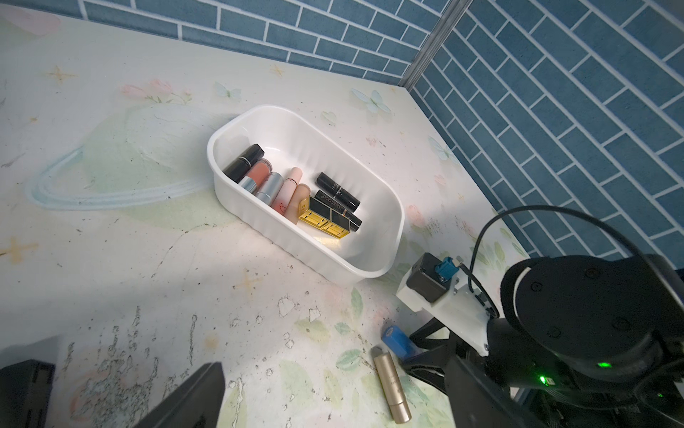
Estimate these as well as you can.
nearer the camera, the surface at x=324, y=353 or the surface at x=352, y=144 - The surface at x=324, y=353
nearer the camera, the storage box at pixel x=259, y=225 or the surface at x=477, y=319 - The surface at x=477, y=319
nearer the camera, the surface at x=621, y=47 or the surface at x=366, y=399 - The surface at x=366, y=399
nearer the camera, the surface at x=126, y=344 or the gold lipstick at pixel x=390, y=386 - The surface at x=126, y=344
range to the surface at x=187, y=188 - 28.7 cm
range the gold lipstick at pixel x=390, y=386 to the storage box at pixel x=259, y=225 - 22.6 cm
